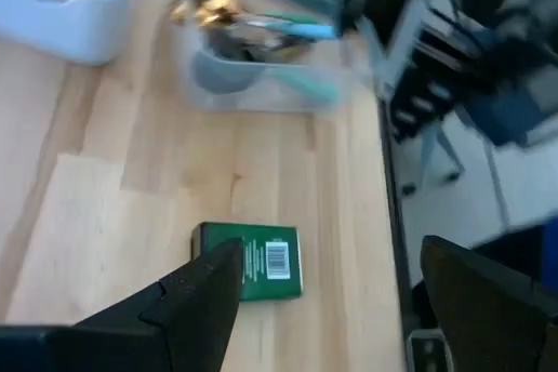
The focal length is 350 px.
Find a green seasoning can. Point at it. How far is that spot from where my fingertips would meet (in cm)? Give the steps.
Where the fingertips would meet: pixel (335, 250), depth ≈ 11.0 cm
Green seasoning can: pixel (271, 278), depth ≈ 26.9 cm
Forward = object depth − fingertip depth = 26.9 − 11.0 = 15.9 cm
Right of the fingertips ≈ -3.4 cm
Down from the fingertips ≈ 4.9 cm
Total distance = √(forward² + right² + down²) = √(15.9² + (-3.4)² + 4.9²) = 17.0 cm
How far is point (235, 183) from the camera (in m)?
0.317
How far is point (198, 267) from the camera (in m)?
0.083
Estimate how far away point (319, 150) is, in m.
0.382
